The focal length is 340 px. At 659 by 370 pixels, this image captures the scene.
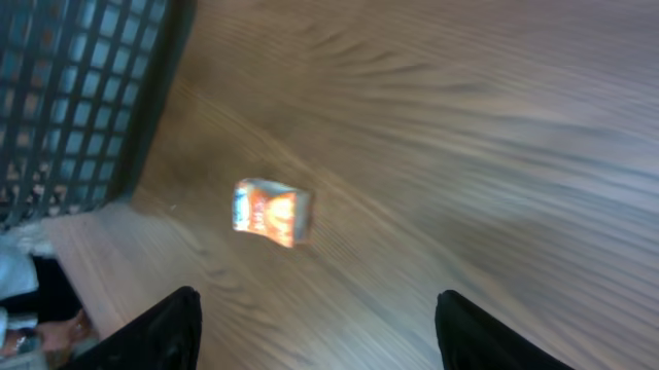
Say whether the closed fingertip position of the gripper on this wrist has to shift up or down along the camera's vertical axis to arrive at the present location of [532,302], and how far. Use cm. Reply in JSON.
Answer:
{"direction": "down", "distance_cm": 4.5}

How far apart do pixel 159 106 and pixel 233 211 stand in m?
0.204

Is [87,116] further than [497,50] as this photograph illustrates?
Yes

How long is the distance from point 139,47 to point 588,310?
1.631 ft

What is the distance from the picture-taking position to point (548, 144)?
221mm

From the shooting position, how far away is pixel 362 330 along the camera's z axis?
0.935 ft

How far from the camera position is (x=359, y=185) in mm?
294

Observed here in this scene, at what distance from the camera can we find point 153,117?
1.511 ft

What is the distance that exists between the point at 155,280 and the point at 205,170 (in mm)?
175

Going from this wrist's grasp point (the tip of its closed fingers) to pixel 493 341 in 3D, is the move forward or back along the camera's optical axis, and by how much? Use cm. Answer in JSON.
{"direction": "back", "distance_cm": 3.0}

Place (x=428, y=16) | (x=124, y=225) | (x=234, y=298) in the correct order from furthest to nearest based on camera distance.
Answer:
(x=124, y=225), (x=234, y=298), (x=428, y=16)

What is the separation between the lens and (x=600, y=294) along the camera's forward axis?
0.665 feet

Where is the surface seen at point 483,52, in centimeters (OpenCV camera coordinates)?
(11.6, -9.7, 24.6)

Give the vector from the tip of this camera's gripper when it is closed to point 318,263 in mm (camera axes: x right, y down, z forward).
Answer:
(-7, 40, 218)

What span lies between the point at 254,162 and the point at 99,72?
208mm

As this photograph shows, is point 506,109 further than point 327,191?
No

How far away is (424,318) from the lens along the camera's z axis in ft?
0.846

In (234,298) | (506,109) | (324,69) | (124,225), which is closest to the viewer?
(506,109)

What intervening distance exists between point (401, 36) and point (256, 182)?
0.191 meters

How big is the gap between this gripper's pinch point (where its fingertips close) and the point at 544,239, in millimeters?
191

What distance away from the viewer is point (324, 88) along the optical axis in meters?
0.319

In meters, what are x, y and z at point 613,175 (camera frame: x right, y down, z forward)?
(0.175, -0.005, 0.202)

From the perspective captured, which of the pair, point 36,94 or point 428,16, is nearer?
point 428,16

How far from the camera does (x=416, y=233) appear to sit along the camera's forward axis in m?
0.265

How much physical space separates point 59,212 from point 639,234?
563 millimetres

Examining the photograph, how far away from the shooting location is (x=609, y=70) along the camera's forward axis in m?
0.206

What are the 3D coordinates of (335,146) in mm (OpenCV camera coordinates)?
(8, -34, 309)
